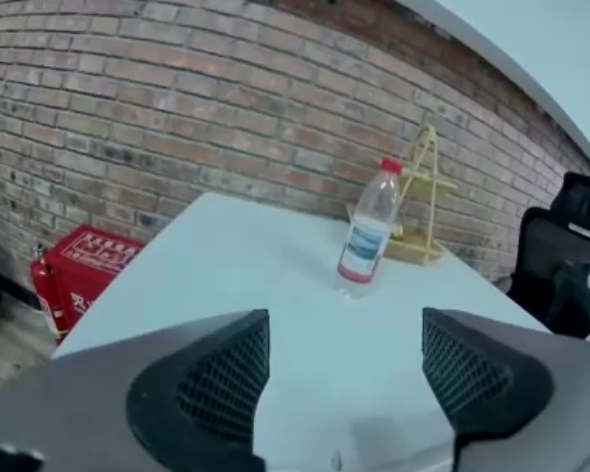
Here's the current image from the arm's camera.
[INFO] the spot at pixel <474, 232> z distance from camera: 796 millimeters
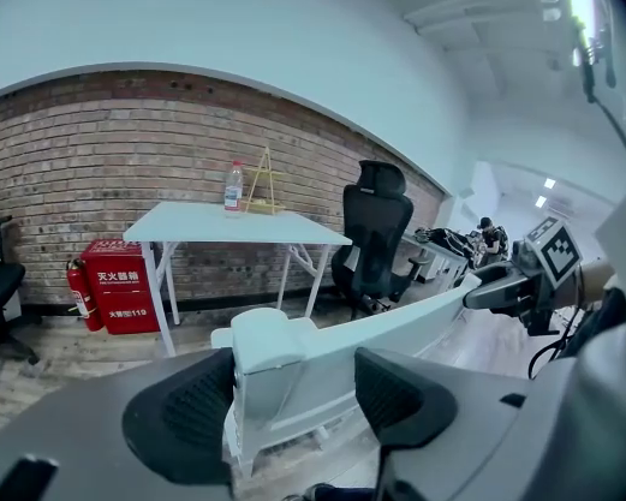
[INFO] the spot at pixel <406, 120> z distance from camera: 1324 millimeters
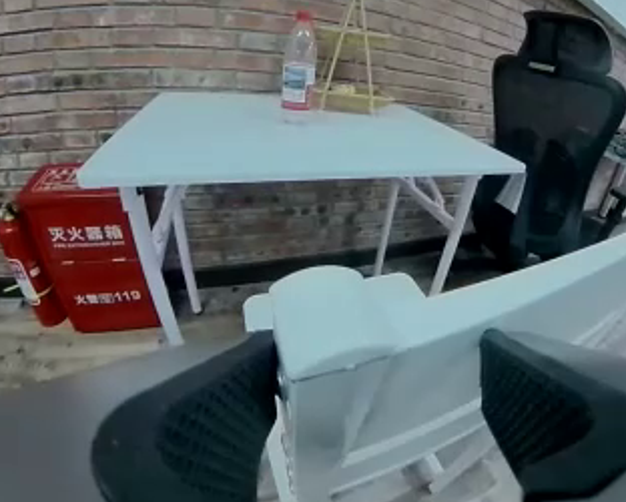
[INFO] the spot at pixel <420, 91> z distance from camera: 971 millimeters
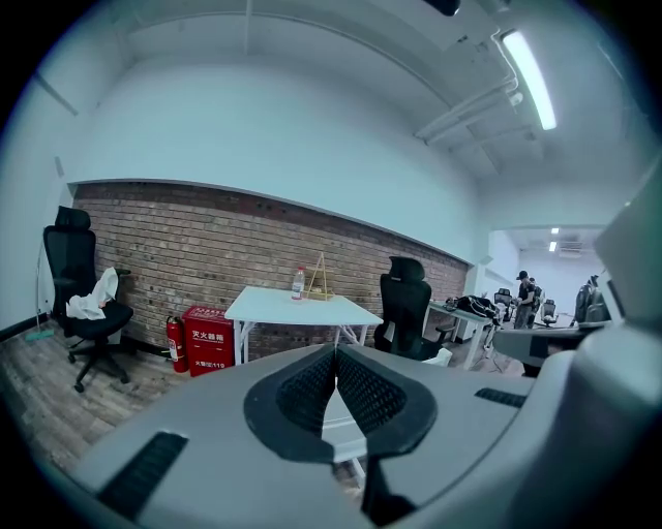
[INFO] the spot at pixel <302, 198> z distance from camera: 1084 millimeters
